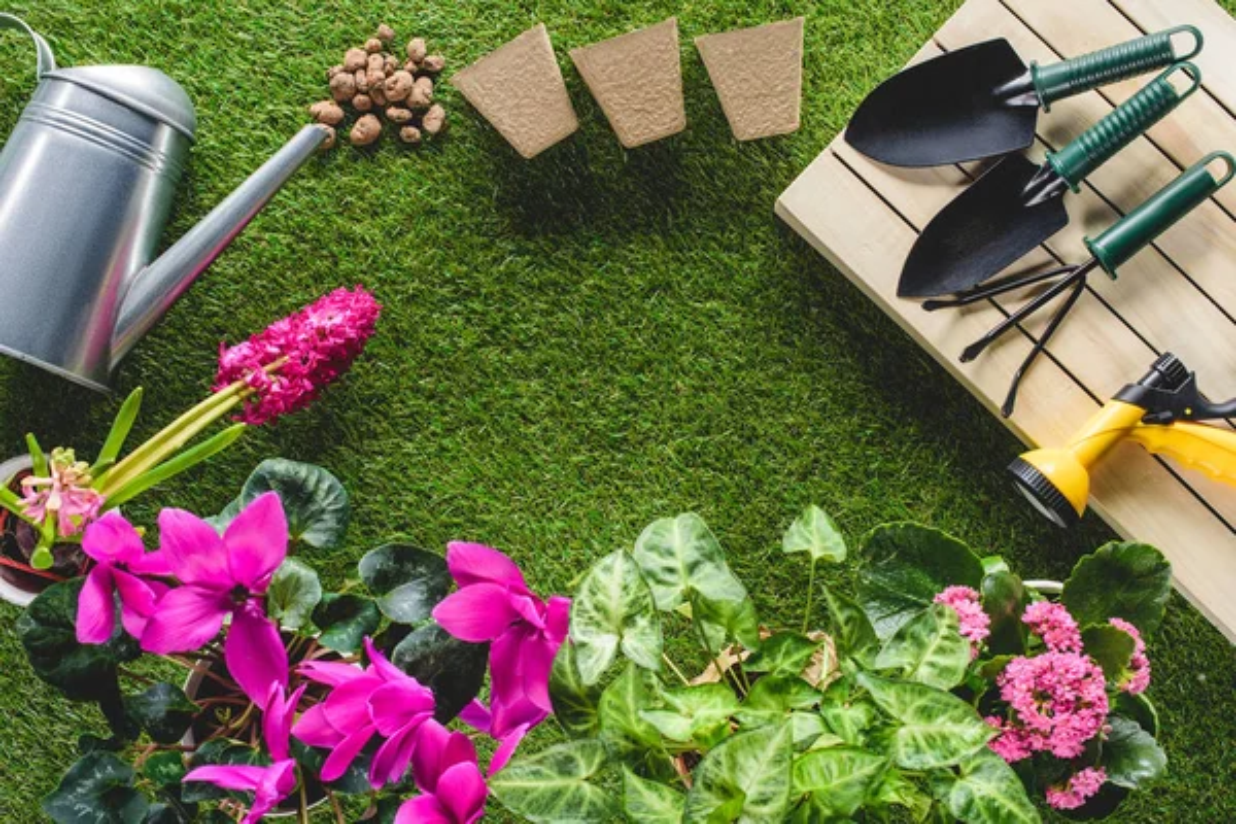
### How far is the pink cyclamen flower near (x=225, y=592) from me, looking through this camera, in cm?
It's about 90.9 centimetres away.

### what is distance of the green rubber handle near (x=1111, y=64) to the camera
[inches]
Around 45.9 inches.

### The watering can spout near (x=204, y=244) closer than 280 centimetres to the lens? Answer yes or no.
yes

